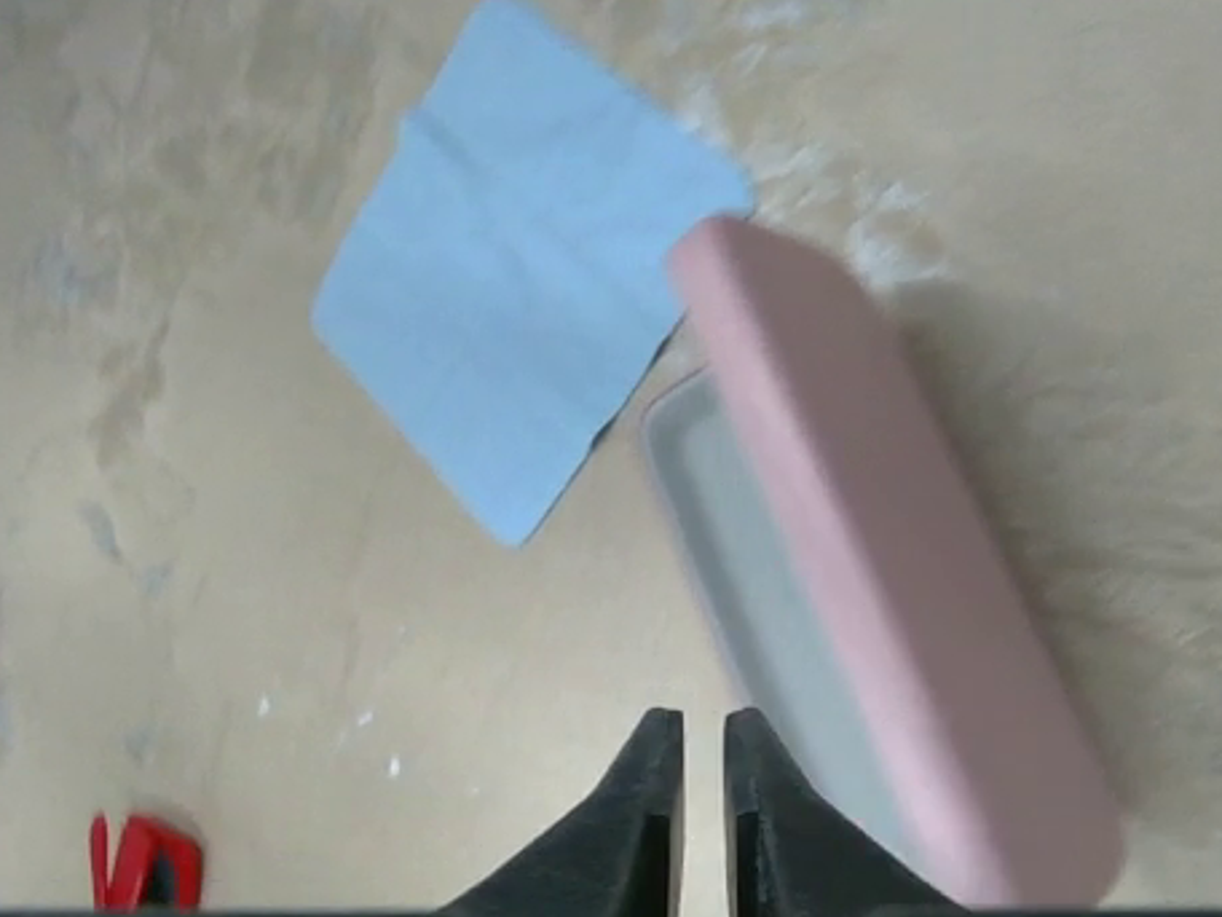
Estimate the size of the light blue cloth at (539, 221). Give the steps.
Real span ≈ 13.5 cm
Endpoints: (403, 431), (627, 87)
Span in the image = sqrt((627 - 403)^2 + (431 - 87)^2) = 411 px
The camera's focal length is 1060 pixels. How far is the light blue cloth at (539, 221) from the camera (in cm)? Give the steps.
Distance from the camera = focal length * real span / span in the image = 1060 * 13.5 / 411 = 34.8 cm
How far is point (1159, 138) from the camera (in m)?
0.249
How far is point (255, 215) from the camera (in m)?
0.404
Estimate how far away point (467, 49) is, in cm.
35.1
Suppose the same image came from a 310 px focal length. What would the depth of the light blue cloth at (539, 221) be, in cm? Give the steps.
Distance from the camera = focal length * real span / span in the image = 310 * 13.5 / 411 = 10.2 cm
